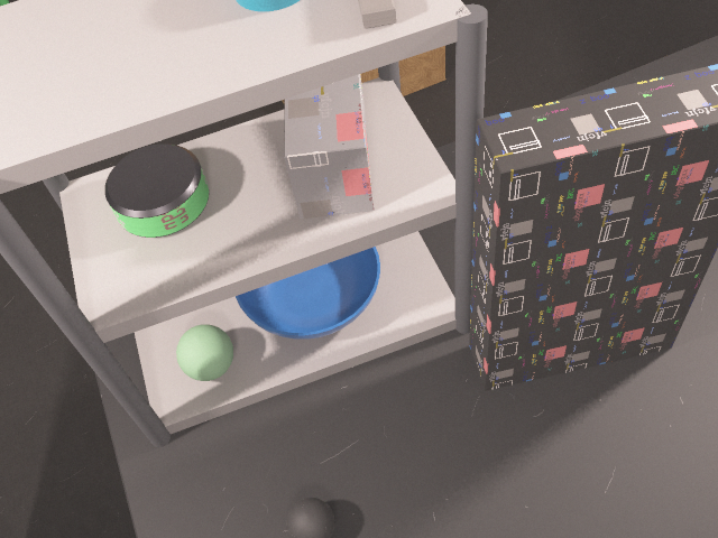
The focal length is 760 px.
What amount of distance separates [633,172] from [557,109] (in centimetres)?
6.7

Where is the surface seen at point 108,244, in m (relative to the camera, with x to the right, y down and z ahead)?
(-0.217, -0.021, 0.651)

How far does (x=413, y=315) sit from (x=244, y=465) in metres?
0.23

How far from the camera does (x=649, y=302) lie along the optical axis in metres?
0.68

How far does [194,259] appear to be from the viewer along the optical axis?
2.074ft

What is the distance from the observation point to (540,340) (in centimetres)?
69.5

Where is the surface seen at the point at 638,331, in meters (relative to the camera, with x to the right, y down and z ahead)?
(0.260, 0.058, 0.720)

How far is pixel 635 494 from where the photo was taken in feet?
2.24

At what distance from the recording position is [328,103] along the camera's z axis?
0.61 metres

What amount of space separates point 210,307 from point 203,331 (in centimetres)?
8.6

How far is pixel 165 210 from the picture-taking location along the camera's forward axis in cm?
62.4

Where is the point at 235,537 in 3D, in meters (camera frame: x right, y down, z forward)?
(-0.114, 0.246, 0.694)

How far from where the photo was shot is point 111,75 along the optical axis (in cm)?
49.5

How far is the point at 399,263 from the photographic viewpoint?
0.83m

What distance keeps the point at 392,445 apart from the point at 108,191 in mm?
352

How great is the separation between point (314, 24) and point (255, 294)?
368 mm

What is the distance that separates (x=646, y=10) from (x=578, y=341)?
1621 millimetres

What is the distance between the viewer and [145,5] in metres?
0.54
